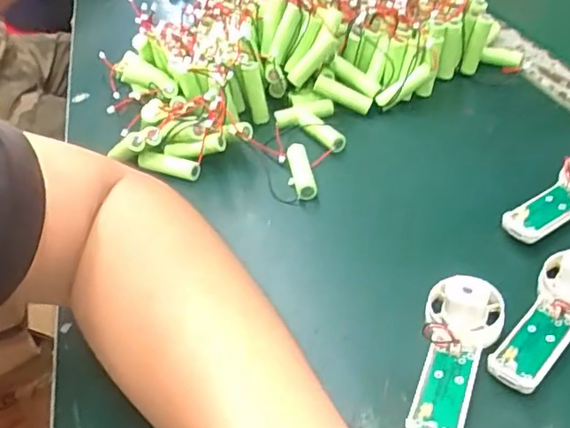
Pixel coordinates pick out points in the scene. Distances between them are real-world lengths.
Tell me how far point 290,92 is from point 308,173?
10.6 centimetres

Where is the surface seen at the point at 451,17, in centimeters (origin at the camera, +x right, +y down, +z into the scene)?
(14.5, -17.2, 50.5)

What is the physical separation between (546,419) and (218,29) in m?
0.404

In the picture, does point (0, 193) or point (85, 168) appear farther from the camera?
point (85, 168)

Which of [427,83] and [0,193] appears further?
[427,83]

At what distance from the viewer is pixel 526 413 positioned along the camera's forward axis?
0.270 m

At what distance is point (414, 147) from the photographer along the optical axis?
466mm

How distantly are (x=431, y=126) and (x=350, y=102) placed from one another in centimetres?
7.1

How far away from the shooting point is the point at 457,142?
467 millimetres

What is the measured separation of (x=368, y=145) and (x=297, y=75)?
0.096 meters

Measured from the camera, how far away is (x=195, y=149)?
445 millimetres

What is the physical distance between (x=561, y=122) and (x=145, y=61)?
0.378 metres

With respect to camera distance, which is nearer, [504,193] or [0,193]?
[0,193]

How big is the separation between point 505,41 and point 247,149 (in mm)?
314

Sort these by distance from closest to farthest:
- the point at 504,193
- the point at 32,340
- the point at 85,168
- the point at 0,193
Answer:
the point at 0,193
the point at 85,168
the point at 504,193
the point at 32,340

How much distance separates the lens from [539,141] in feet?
1.465

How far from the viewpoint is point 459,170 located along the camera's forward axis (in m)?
0.446

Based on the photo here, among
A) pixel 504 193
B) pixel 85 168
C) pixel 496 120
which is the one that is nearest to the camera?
pixel 85 168

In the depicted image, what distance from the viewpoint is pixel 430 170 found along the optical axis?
453 millimetres

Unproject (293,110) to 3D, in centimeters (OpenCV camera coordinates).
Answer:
(0.7, -8.4, 48.0)

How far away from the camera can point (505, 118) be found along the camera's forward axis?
0.480 metres

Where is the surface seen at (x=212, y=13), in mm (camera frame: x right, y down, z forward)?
(-65, -181, 533)

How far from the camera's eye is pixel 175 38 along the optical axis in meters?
0.511
